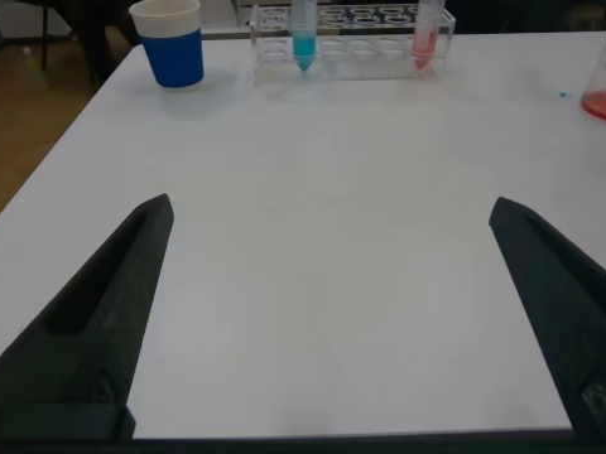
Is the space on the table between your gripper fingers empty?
Yes, there is nothing on the table between my fingers.
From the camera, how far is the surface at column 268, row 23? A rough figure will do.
approx. 491 millimeters
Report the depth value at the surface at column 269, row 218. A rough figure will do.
approx. 329 millimeters
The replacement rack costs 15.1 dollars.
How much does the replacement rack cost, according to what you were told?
15.1 dollars.
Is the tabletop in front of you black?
No, it's white.
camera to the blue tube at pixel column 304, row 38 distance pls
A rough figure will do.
approx. 475 millimeters
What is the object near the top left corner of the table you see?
A blue and white cup.
